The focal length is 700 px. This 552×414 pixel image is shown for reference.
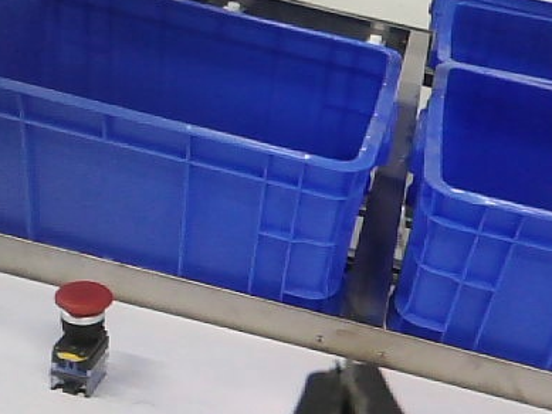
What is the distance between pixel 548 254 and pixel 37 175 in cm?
42.9

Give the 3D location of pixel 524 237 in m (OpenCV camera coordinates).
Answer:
(0.194, 0.024, 0.533)

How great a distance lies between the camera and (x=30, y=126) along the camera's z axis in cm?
59.3

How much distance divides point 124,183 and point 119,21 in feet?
1.086

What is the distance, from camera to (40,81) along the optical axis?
0.864 m

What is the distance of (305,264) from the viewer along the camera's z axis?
0.599m

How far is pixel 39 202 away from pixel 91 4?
325 mm

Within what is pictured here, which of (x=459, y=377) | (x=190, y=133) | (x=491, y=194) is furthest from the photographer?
(x=491, y=194)

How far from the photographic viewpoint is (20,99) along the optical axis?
58.0 centimetres

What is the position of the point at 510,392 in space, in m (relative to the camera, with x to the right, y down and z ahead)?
(0.204, 0.162, 0.595)

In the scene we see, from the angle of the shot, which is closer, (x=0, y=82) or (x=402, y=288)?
(x=0, y=82)

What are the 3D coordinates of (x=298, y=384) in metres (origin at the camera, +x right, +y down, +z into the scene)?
(0.019, 0.146, 0.569)

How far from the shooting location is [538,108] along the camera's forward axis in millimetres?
792

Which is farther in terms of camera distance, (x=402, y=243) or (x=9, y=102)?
(x=402, y=243)

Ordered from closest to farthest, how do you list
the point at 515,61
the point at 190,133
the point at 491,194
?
the point at 190,133 < the point at 491,194 < the point at 515,61

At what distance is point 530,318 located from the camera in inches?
22.45

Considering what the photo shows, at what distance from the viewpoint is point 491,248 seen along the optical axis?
1.790 feet

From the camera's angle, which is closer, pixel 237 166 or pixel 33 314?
pixel 237 166

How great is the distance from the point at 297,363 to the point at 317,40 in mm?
393

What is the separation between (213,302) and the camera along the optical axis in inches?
24.67

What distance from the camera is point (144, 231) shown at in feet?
2.045

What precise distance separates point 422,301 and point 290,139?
343 mm

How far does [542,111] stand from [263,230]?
1.312 ft
